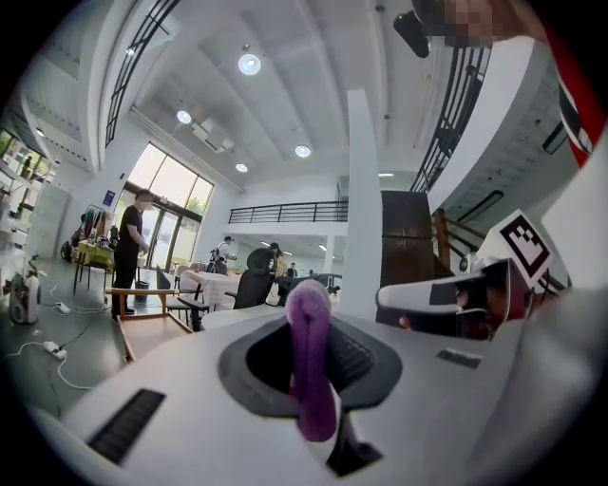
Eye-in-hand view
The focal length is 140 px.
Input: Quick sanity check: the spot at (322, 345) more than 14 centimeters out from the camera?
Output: No
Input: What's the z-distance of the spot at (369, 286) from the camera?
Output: Approximately 32.9 centimeters
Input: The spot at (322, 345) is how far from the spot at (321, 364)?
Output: Approximately 1.5 centimeters
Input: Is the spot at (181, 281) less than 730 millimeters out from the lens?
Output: No
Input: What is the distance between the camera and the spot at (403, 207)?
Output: Approximately 34.2 centimeters
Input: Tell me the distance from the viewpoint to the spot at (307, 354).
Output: Approximately 7.7 centimeters
